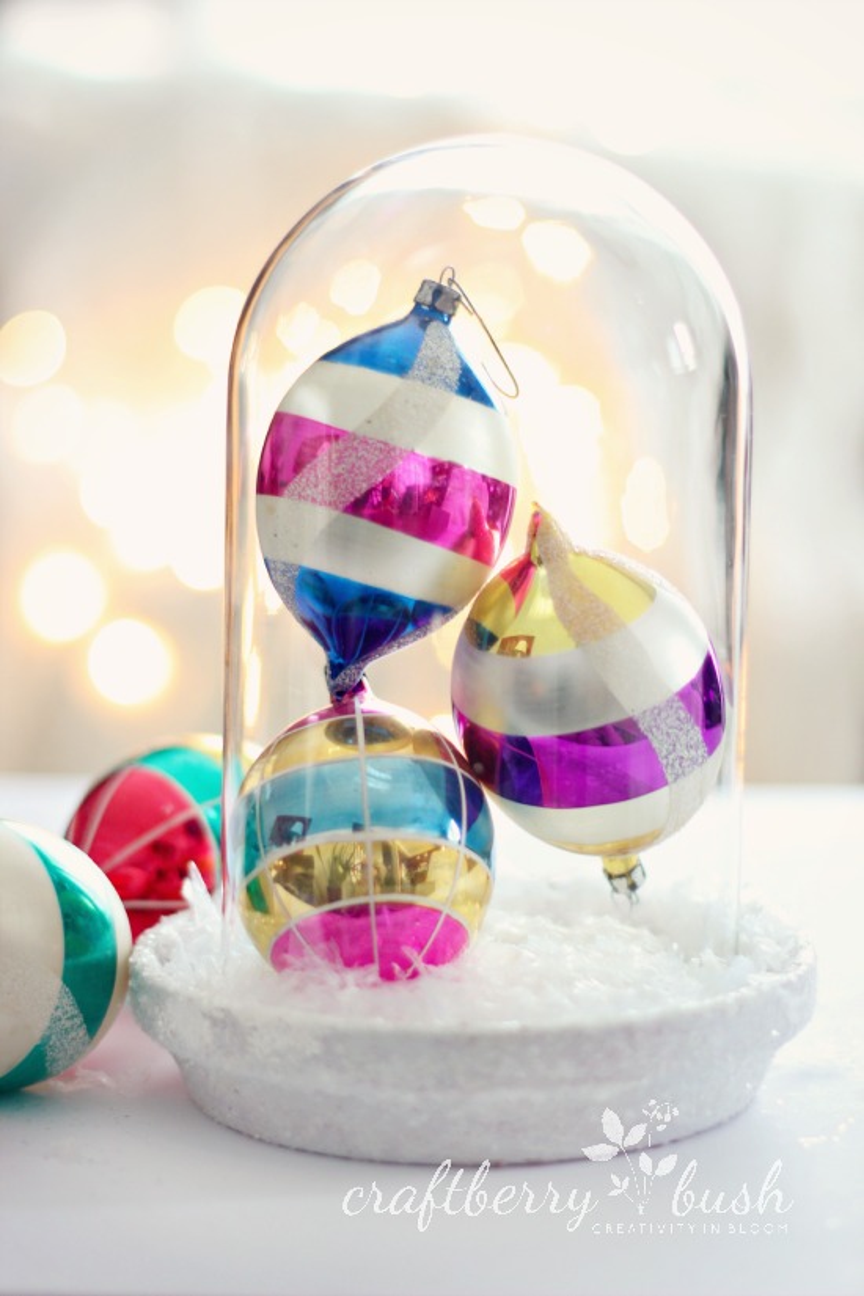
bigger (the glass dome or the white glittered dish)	glass dome
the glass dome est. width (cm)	12.6
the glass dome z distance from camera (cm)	54.0
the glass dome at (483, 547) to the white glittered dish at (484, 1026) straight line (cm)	12.0
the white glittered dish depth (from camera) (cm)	48.7
